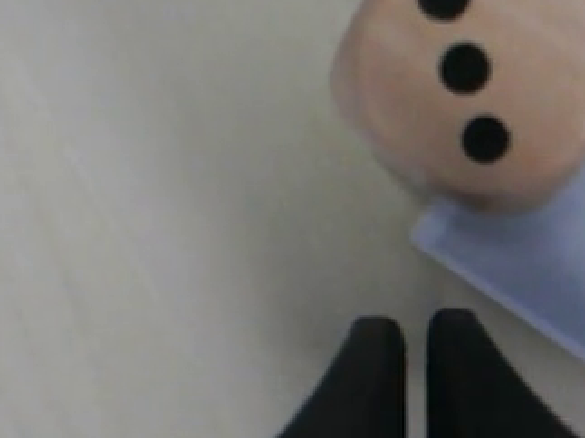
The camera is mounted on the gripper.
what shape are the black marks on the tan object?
round

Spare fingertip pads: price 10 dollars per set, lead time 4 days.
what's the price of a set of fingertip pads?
A set of fingertip pads costs 10 dollars.

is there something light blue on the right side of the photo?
yes, there is

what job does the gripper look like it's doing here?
picking or placing a die

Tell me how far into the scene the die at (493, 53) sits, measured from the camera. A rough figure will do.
9 centimetres

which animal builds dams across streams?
Beavers build dams across streams.

